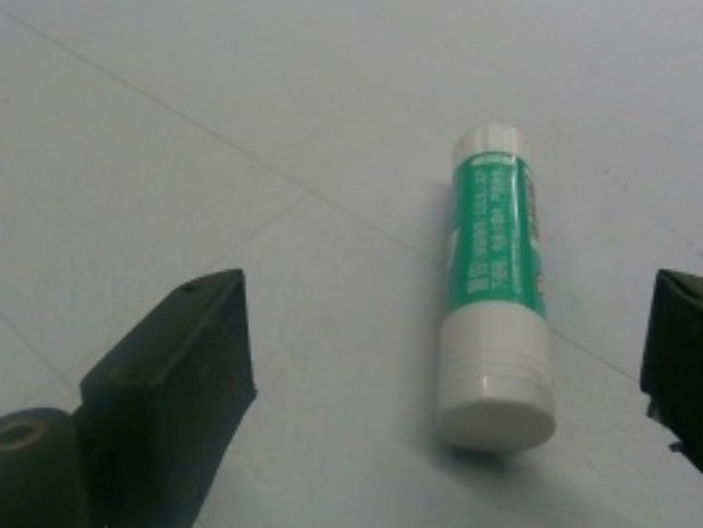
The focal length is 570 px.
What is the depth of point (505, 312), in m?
0.13
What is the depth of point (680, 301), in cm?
8.7
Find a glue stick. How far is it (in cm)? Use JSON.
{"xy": [495, 403], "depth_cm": 11.9}
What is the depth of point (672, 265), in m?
0.17
